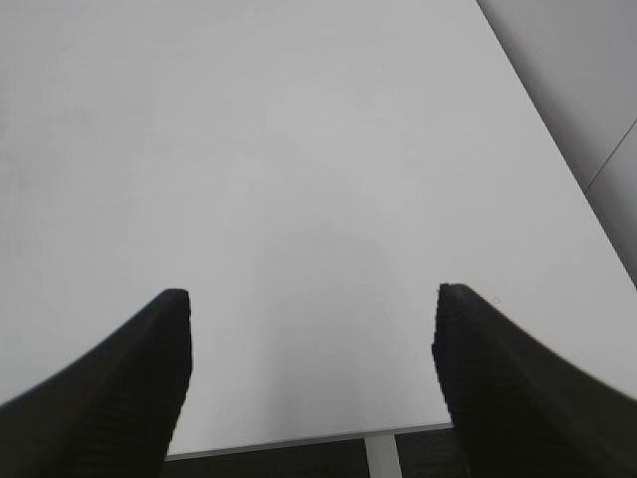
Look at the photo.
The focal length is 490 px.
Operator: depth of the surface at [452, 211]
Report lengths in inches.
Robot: 16.7 inches
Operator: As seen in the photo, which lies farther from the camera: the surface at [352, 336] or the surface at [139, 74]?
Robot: The surface at [139, 74]
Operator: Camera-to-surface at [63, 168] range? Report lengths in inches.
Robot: 17.2 inches
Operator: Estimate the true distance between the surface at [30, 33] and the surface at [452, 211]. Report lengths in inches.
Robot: 19.6 inches
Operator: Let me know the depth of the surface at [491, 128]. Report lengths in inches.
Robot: 19.2 inches
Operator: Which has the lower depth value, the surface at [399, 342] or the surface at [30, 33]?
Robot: The surface at [399, 342]
